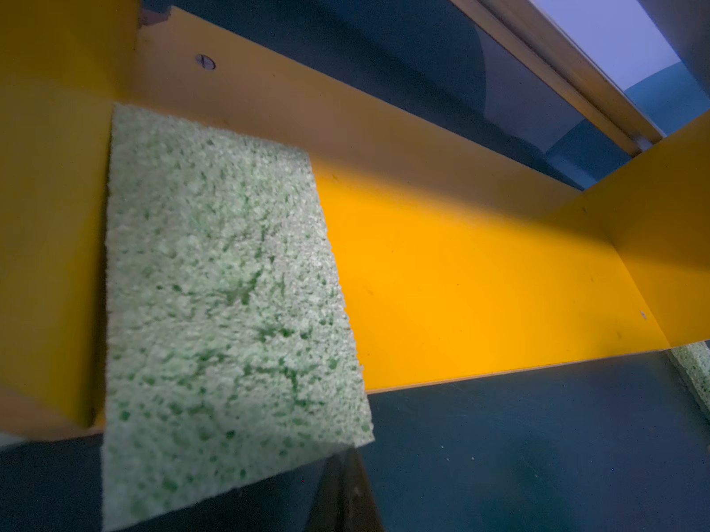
Which of the spot at pixel (198, 17) and the green sponge at pixel (221, 299) is at the front, depth-wise? Use a full sentence. Comparing the spot at pixel (198, 17) and the green sponge at pixel (221, 299), the smaller distance from the camera belongs to the green sponge at pixel (221, 299).
Range to the spot at pixel (428, 87)? Use a full sentence. By my estimate, the spot at pixel (428, 87) is 32.2 cm from the camera.
Can you tell how far the spot at pixel (628, 54) is from the camera? Use a full sentence. The z-distance from the camera to the spot at pixel (628, 54) is 33.6 cm.
Does the spot at pixel (410, 414) lie farther from the camera than the spot at pixel (198, 182)? yes
Which lies at the greater depth: the spot at pixel (618, 294) or the spot at pixel (508, 467)? Use a full sentence. Given the spot at pixel (618, 294) and the spot at pixel (508, 467), the farther one from the lens is the spot at pixel (618, 294).
Using depth, how far is the green sponge at pixel (221, 299) from the spot at pixel (428, 87)? Use a full sentence. As the crow flies, the green sponge at pixel (221, 299) to the spot at pixel (428, 87) is 31.8 cm.
Please give distance of the spot at pixel (508, 467) from the spot at pixel (198, 182). Use a full sentence. The spot at pixel (508, 467) and the spot at pixel (198, 182) sit about 19.3 cm from each other.
